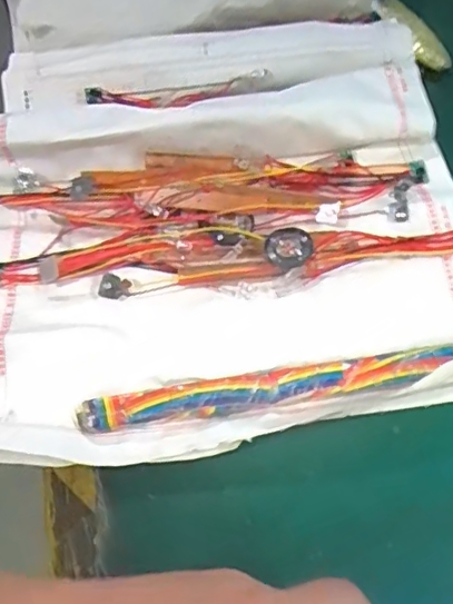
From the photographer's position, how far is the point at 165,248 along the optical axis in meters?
0.376

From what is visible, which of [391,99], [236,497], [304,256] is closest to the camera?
[236,497]

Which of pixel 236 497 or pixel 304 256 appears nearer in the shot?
pixel 236 497

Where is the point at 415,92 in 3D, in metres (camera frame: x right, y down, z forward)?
(0.121, -0.134, 0.407)

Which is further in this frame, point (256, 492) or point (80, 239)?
point (80, 239)

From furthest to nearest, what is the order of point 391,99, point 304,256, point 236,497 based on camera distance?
point 391,99
point 304,256
point 236,497

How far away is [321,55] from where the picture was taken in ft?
1.425

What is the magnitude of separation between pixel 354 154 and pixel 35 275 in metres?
0.209

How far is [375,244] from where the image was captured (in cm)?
35.3

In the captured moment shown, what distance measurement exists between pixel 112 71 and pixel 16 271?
17.5 centimetres

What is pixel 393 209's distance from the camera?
373 mm

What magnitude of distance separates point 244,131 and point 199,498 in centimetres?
22.0

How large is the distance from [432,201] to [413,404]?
12.2cm

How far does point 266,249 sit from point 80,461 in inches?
5.98

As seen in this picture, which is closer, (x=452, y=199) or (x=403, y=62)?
(x=452, y=199)

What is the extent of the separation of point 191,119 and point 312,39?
0.366 feet

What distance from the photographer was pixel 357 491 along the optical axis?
0.312m

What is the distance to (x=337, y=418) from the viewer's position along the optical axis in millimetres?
329

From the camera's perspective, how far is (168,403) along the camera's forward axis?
1.078 ft

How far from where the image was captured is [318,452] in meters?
0.322

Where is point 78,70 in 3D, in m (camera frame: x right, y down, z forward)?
(-0.106, -0.166, 0.468)

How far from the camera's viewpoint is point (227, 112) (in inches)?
15.74

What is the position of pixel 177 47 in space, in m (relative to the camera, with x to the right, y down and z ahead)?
(-0.034, -0.179, 0.455)
